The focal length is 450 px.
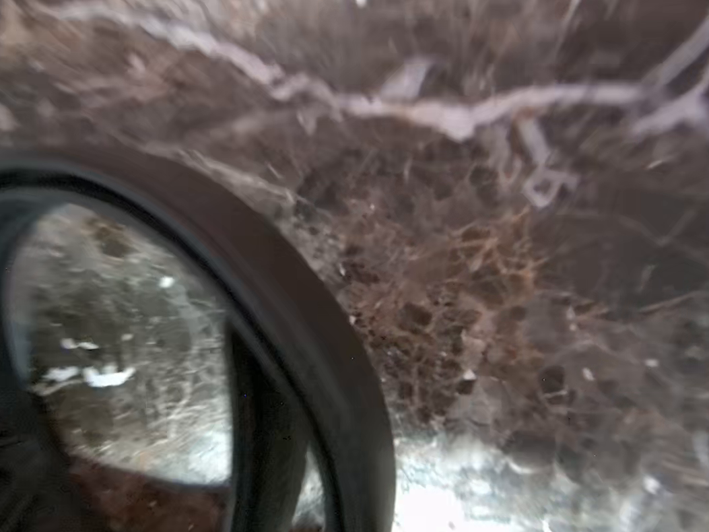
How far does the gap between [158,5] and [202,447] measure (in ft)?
0.432

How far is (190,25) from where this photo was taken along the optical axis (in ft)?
0.447

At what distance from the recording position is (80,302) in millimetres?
148

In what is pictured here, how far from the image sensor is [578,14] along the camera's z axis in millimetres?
123

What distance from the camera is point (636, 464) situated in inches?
4.96

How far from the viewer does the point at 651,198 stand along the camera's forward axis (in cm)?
12.3

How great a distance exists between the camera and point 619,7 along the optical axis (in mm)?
122

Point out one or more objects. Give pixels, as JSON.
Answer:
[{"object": "coiled belt", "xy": [301, 305]}]

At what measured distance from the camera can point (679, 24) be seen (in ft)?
0.395

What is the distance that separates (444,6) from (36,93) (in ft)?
0.429

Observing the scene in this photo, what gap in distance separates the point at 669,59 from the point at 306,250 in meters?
0.091

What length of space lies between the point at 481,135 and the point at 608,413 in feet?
0.240

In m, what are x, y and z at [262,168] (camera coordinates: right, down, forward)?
(-0.028, -0.026, 0.136)

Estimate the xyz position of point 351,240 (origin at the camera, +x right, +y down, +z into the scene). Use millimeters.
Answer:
(-2, -6, 133)

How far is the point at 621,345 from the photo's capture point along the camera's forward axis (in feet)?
0.410

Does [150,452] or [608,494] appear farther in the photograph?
[150,452]

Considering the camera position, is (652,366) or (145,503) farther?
(145,503)
